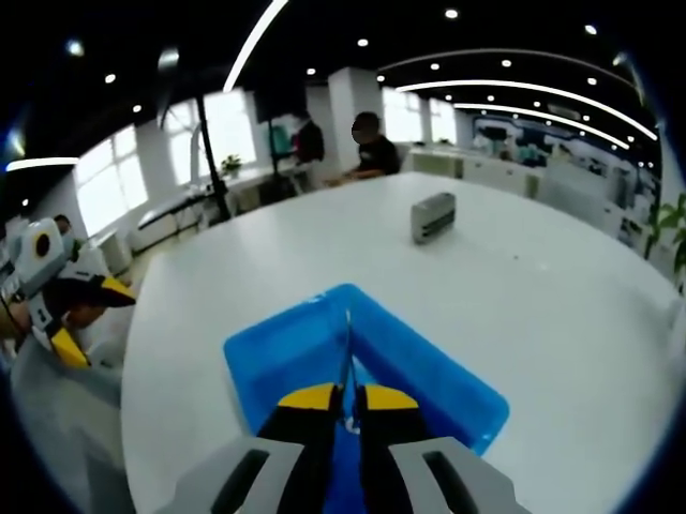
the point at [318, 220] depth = 515 mm.
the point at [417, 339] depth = 143 mm.
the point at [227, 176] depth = 2439 mm.
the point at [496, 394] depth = 96 mm.
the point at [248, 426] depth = 140 mm.
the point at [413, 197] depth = 615 mm.
